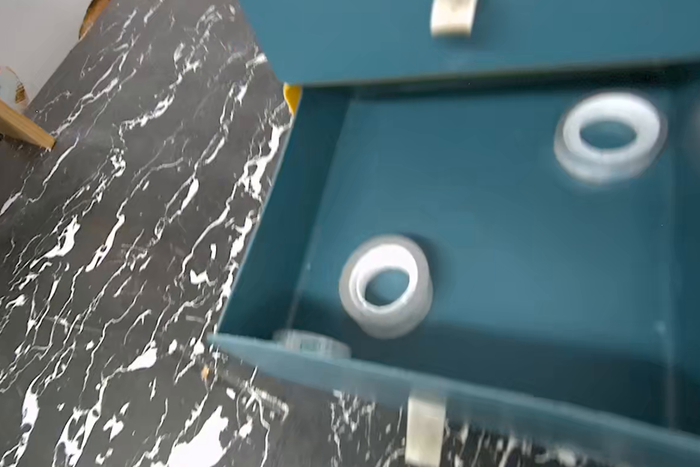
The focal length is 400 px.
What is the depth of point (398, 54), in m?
0.172
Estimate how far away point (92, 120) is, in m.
0.438
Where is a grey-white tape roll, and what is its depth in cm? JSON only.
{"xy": [388, 253], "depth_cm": 22.2}
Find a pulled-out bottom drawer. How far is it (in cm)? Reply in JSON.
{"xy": [592, 338], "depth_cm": 18.0}
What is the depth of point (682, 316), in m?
0.166
